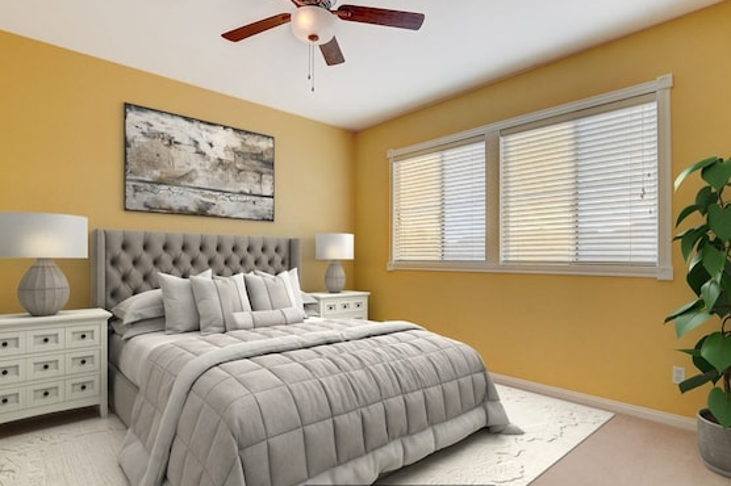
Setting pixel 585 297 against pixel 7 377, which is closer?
pixel 7 377

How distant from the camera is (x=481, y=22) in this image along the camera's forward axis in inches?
113

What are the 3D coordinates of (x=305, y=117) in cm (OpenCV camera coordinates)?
(-68, -144, 484)

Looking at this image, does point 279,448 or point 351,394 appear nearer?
point 279,448

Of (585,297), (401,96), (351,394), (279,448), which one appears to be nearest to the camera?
(279,448)

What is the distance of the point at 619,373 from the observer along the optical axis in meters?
3.00

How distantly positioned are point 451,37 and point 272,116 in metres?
2.20

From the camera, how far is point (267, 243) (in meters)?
4.33

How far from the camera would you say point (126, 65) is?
11.8 ft

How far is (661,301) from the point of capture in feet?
9.20

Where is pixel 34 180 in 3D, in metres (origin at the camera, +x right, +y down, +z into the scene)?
(-2.46, -0.46, 3.20)

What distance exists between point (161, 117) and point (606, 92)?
369cm

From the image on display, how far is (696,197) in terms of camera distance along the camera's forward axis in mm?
2460

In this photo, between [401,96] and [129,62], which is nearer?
[129,62]

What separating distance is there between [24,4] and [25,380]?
240 cm

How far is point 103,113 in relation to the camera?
350 centimetres

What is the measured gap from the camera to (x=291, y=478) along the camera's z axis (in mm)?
1683

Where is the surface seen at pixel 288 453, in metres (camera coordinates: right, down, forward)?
(-0.31, 0.86, 1.70)

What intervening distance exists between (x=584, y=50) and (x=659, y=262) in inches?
68.6

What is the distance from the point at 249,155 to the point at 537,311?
314cm

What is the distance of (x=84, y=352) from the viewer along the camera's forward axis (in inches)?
115

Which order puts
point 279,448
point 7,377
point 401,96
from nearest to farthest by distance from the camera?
point 279,448 < point 7,377 < point 401,96

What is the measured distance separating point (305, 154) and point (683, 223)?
3634 millimetres
